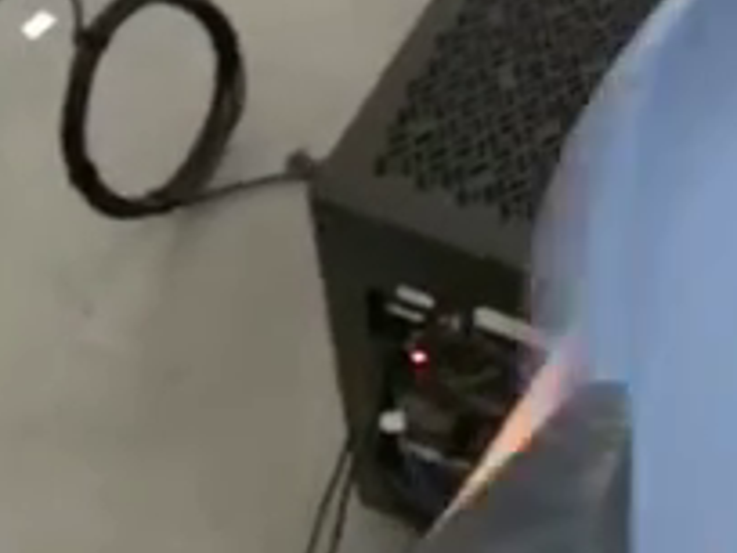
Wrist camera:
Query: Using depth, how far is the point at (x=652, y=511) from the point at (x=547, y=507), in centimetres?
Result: About 9.9 cm.
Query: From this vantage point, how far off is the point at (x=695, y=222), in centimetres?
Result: The point at (x=695, y=222) sits about 19.3 cm away.
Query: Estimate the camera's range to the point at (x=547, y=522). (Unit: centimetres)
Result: About 7.5 cm.
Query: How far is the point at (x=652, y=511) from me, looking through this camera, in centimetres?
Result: That's 17.0 cm.
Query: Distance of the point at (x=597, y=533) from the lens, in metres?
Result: It's 0.075 m away.
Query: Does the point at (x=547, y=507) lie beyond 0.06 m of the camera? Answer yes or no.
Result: yes
